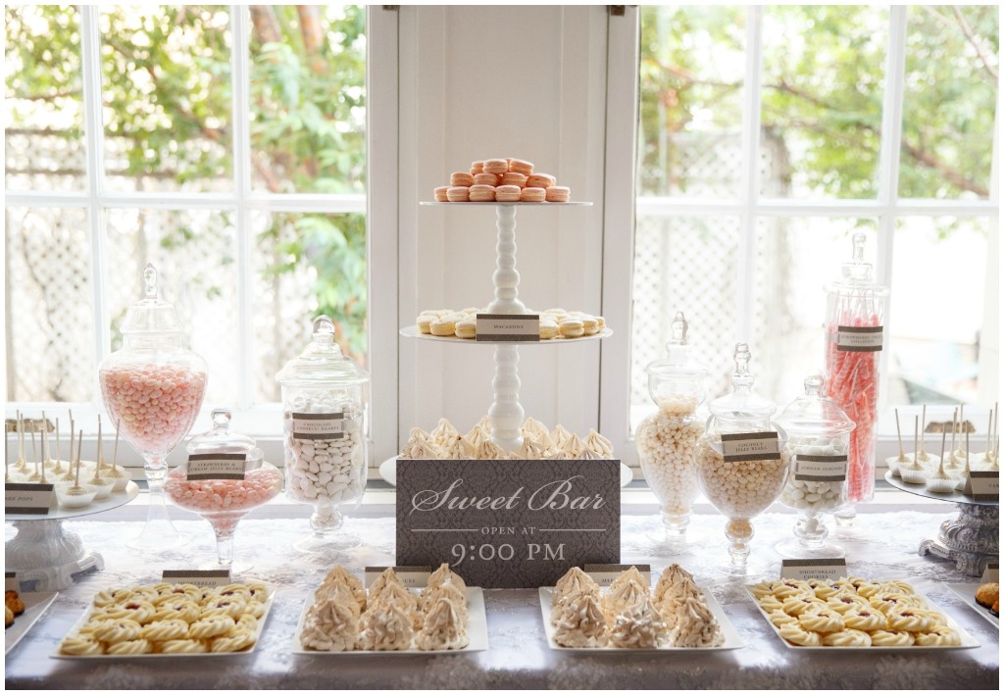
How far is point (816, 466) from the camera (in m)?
1.53
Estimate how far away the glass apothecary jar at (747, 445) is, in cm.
146.9
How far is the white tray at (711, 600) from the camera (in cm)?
129.0
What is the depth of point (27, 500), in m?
1.43
